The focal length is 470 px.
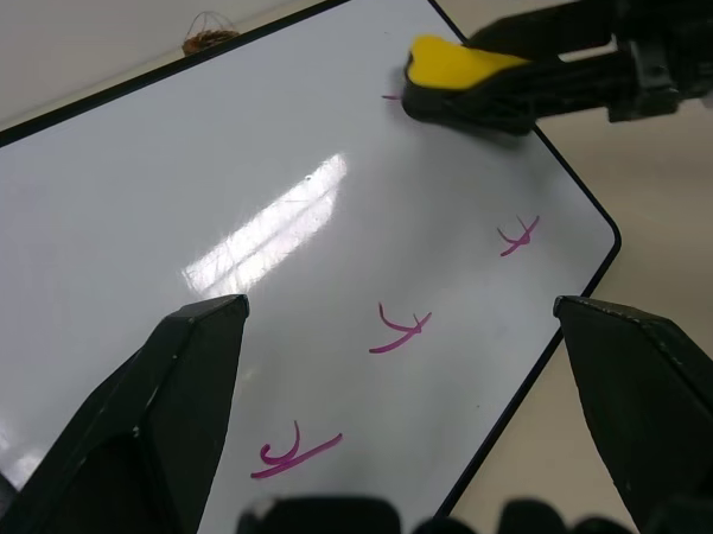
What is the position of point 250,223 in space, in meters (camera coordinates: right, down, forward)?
(-0.040, -0.016, 0.177)

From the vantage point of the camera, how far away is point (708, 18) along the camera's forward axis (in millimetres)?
169

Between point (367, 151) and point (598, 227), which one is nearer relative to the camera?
point (367, 151)

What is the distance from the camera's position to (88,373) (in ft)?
0.46

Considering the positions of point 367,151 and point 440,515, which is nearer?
point 440,515

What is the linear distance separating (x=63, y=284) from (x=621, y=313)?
0.15m

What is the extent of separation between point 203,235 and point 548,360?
0.16m

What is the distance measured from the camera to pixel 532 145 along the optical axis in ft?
0.85

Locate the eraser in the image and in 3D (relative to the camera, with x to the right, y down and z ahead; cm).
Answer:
(459, 64), at (4.8, -9.3, 21.4)

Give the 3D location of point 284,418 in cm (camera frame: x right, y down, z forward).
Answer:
(-2.5, 5.2, 16.0)

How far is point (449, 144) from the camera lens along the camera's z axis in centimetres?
23.4

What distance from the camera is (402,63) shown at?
0.24 meters

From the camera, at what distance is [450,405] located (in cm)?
18.9

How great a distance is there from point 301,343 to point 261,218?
50 millimetres

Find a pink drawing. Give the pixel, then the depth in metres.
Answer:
(392, 97), 0.229 metres

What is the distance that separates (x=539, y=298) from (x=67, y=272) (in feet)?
0.65

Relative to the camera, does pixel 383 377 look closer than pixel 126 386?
No

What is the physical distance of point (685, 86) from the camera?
0.18m

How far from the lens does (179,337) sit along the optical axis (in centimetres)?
7.2
